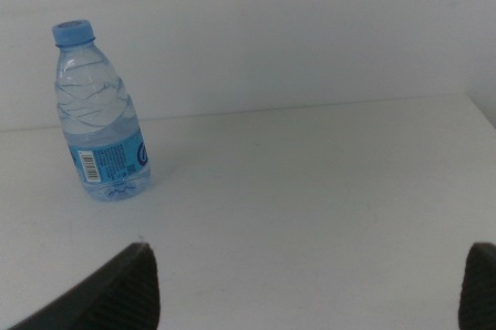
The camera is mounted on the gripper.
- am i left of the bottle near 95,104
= no
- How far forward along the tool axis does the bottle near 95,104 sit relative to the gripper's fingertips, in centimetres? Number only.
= 32.3
